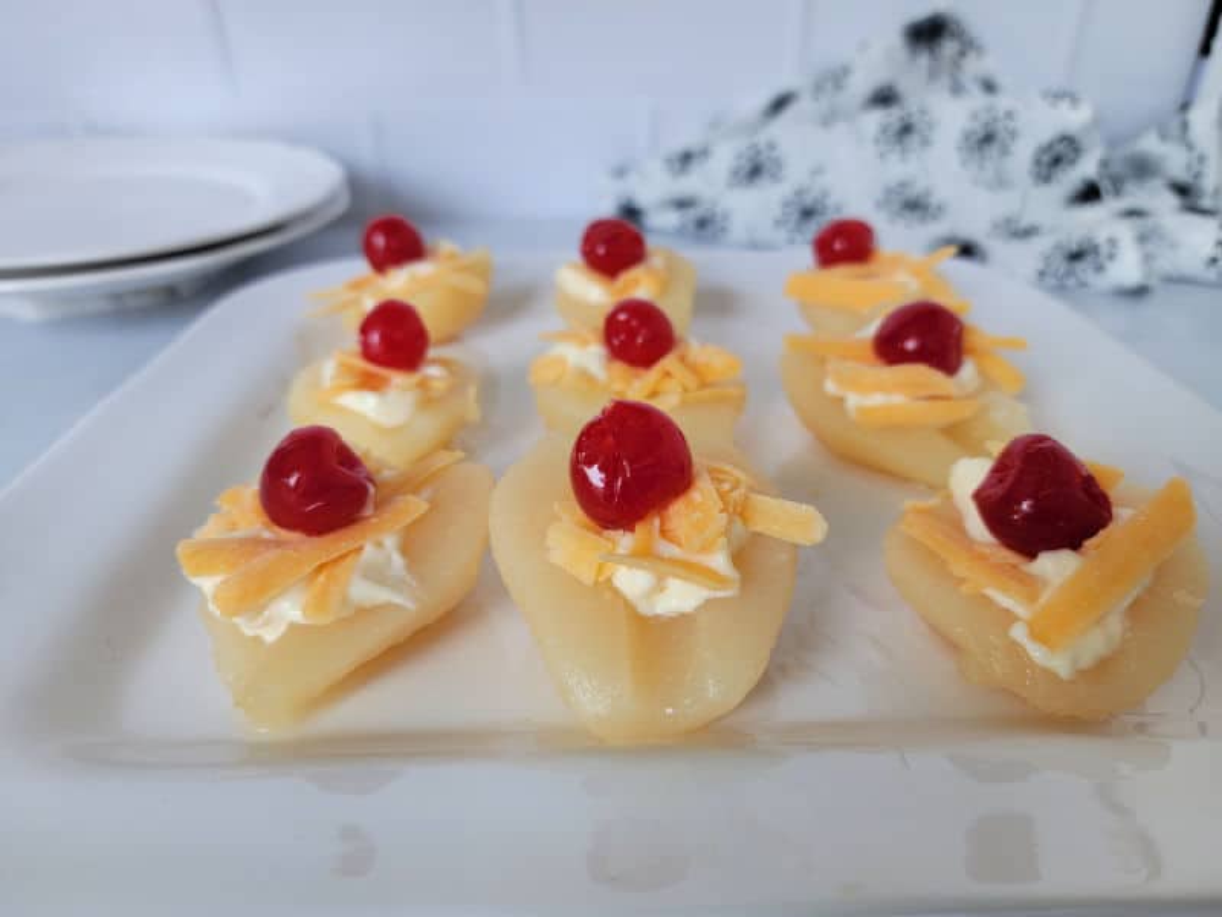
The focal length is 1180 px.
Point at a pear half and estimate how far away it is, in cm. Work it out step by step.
Location: (1018, 670)
Edges: (905, 599), (1186, 645)
Apparent span = √((1186 - 905)² + (645 - 599)²) = 285 px
True span ≈ 4.7 cm
Depth = focal length · true span / apparent span = 1180 · 4.7 / 285 = 19.5 cm
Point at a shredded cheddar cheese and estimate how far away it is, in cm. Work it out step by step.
Location: (295, 549)
Edges: (185, 573), (460, 457)
Apparent span = √((460 - 185)² + (573 - 457)²) = 298 px
True span ≈ 5.1 cm
Depth = focal length · true span / apparent span = 1180 · 5.1 / 298 = 20.2 cm
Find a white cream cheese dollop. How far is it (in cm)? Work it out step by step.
Location: (361, 593)
Edges: (222, 619), (410, 573)
Apparent span = √((410 - 222)² + (619 - 573)²) = 194 px
True span ≈ 3.3 cm
Depth = focal length · true span / apparent span = 1180 · 3.3 / 194 = 20.1 cm
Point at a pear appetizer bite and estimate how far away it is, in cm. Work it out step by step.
Location: (646, 572)
Edges: (558, 434), (720, 716)
Apparent span = √((720 - 558)² + (716 - 434)²) = 325 px
True span ≈ 5.5 cm
Depth = focal length · true span / apparent span = 1180 · 5.5 / 325 = 20.0 cm
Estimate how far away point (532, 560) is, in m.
0.207
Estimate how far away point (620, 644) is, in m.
0.195
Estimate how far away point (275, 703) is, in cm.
19.6
